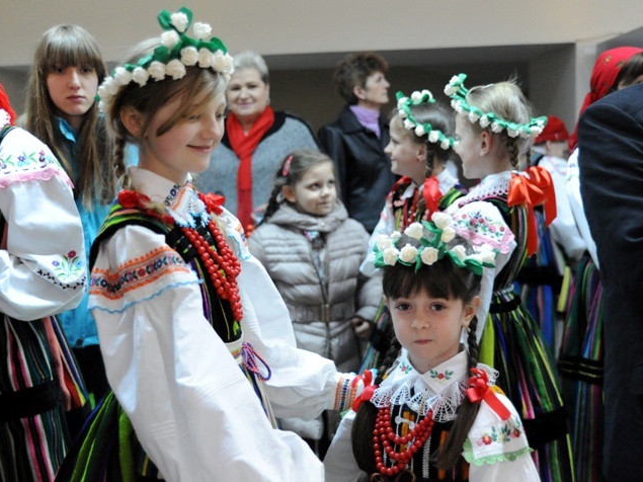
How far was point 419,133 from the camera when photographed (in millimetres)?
3347

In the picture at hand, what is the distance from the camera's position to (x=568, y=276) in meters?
3.68

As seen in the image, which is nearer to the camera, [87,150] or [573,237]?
[87,150]

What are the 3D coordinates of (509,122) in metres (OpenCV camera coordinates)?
(0.60, -0.38, 2.88)

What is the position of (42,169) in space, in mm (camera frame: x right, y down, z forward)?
(-677, -173, 2193)

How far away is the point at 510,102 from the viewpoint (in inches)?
114

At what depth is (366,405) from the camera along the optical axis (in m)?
2.01

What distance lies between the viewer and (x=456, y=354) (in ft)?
6.62

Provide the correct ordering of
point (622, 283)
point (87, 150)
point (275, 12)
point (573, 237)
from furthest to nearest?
1. point (275, 12)
2. point (573, 237)
3. point (87, 150)
4. point (622, 283)

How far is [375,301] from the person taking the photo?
3537 mm

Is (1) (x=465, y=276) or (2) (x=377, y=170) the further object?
(2) (x=377, y=170)

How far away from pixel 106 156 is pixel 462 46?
2.54m

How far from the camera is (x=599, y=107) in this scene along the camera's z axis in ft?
6.32

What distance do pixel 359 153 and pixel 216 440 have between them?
279 centimetres

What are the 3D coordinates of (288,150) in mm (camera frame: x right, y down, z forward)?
(-151, -410, 4090)

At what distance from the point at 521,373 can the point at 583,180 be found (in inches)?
37.0

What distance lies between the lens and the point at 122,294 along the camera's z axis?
1.70 metres

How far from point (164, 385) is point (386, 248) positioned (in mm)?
647

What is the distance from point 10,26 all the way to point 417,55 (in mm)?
2171

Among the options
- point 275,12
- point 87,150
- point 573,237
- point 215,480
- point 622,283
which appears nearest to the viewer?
point 215,480

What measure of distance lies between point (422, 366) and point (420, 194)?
142cm

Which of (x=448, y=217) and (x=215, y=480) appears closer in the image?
(x=215, y=480)

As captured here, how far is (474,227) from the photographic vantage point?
106 inches
